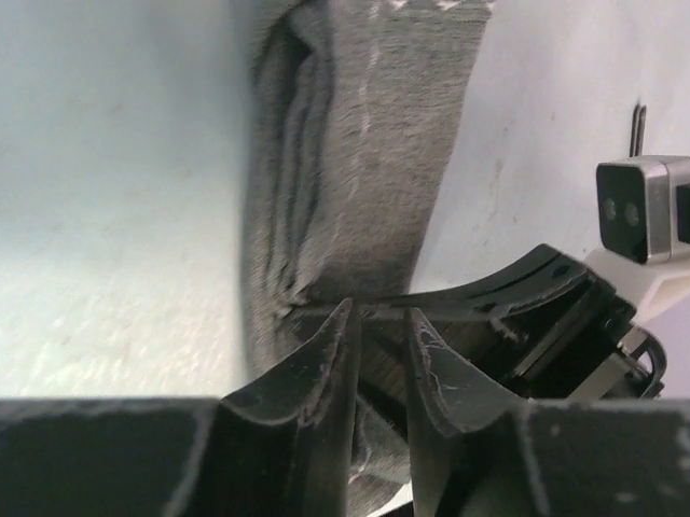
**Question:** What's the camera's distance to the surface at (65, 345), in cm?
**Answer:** 15 cm.

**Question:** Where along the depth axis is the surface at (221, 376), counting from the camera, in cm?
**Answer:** 19 cm.

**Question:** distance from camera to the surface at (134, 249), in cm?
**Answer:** 15 cm.

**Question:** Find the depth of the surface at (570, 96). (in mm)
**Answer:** 325 mm.

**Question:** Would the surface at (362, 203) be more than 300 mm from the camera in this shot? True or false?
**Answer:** False.

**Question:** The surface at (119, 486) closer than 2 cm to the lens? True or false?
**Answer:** False.

